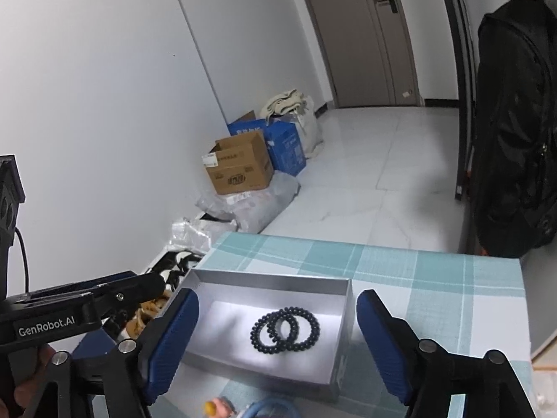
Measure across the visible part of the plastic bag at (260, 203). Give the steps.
True size ≈ 39.5 cm
Opposite edges: (219, 218), (297, 191)
Size in the image = √((297 − 219)² + (218 − 191)²) = 83 px
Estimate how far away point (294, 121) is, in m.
1.382
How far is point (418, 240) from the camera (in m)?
0.825
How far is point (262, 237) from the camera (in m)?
0.396
